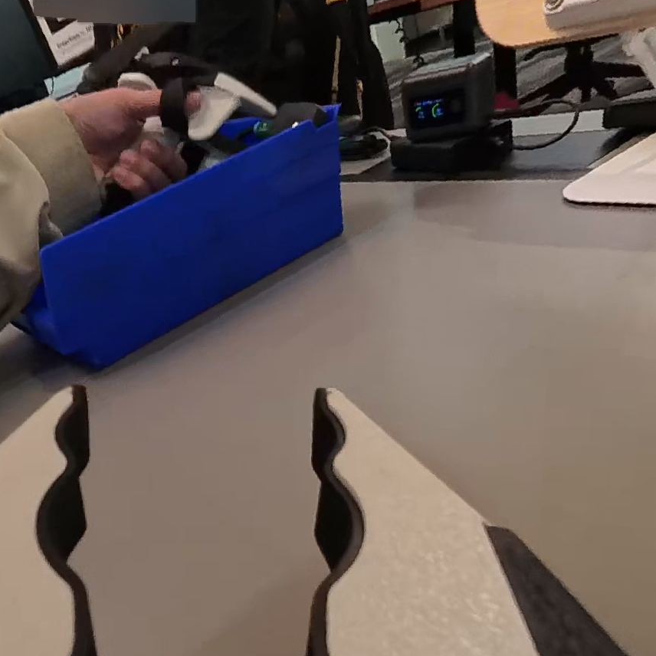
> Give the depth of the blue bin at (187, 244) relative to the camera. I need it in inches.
19.0 in.
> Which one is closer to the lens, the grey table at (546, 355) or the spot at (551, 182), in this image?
The grey table at (546, 355).
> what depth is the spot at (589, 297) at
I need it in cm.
39.5 cm.
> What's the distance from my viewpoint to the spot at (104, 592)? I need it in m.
0.245 m.
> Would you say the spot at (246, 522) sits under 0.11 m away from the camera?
No.
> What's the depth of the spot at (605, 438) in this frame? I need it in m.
0.282 m.
